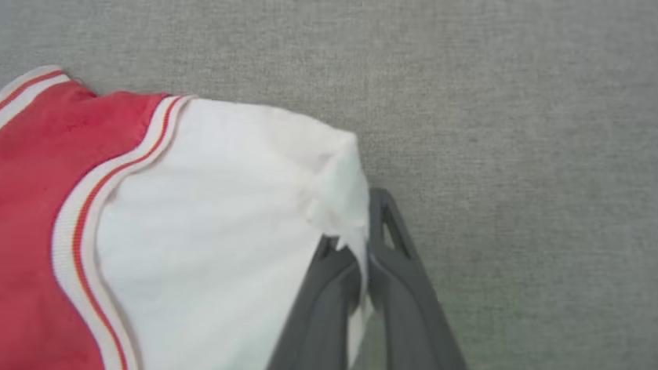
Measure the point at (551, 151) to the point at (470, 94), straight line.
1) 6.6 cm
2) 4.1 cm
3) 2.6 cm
2
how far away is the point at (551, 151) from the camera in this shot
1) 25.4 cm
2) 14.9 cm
2
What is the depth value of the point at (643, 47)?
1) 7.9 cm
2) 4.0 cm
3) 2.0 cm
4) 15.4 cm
4
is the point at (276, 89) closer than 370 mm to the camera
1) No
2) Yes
2
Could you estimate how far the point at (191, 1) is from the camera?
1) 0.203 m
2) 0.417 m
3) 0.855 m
1
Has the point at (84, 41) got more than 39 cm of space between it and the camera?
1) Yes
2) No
2
